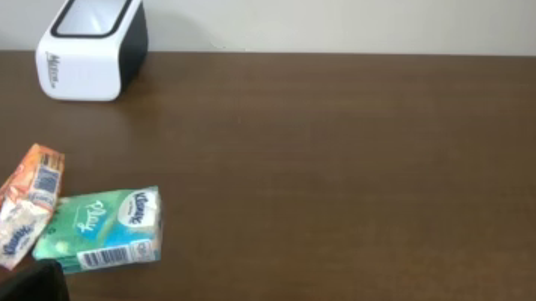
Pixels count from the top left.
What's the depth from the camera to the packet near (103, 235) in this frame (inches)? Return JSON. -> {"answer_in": 12.3}
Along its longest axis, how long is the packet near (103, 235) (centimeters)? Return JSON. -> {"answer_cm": 7.5}
